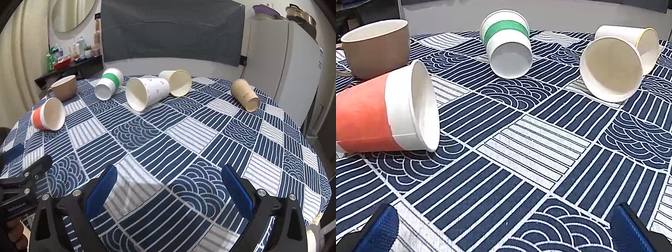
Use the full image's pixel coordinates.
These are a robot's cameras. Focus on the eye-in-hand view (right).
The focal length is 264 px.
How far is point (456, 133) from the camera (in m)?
0.239
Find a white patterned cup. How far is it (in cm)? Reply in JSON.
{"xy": [610, 68], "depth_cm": 28.0}
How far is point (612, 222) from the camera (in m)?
0.108
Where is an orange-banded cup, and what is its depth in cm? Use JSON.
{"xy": [380, 116], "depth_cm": 17.5}
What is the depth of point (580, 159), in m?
0.211
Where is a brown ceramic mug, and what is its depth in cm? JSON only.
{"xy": [376, 48], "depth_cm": 29.4}
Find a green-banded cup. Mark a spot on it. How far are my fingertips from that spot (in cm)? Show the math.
Where the fingertips would meet: at (501, 200), depth ≈ 13.1 cm
Green-banded cup: at (507, 46), depth ≈ 30.1 cm
Forward = object depth - fingertip depth = 30.1 - 13.1 = 17.0 cm
Right of the fingertips ≈ 0.6 cm
Down from the fingertips ≈ -13.6 cm
Straight-line distance = √(forward² + right² + down²) = √(17.0² + 0.6² + (-13.6)²) = 21.8 cm
